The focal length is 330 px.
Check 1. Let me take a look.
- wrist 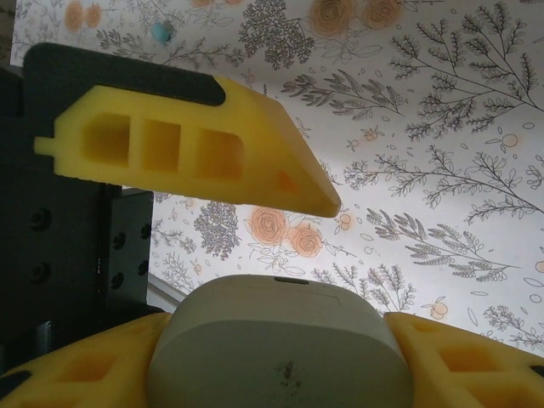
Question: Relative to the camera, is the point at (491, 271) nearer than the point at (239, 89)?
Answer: No

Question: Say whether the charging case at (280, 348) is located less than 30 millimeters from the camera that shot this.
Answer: No

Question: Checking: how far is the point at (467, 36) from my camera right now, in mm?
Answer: 237 millimeters

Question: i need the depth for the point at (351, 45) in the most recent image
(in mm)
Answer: 274 millimeters

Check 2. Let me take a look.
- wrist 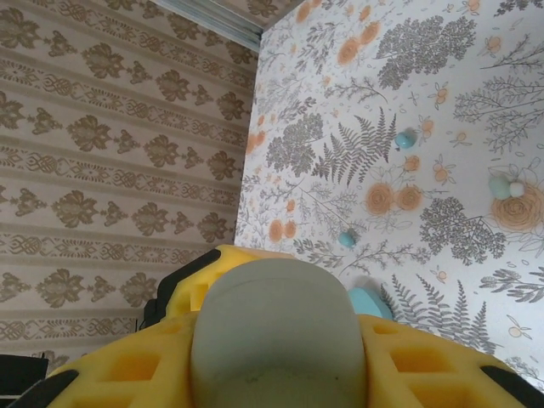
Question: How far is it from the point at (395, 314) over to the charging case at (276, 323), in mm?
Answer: 336 millimeters

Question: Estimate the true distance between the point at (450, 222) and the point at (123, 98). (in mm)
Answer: 609 millimeters

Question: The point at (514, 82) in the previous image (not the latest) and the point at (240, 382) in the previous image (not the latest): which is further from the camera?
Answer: The point at (514, 82) in the previous image (not the latest)

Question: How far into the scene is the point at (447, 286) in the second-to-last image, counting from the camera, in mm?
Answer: 252 millimeters

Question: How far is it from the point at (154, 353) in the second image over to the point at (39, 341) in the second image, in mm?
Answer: 656 millimeters

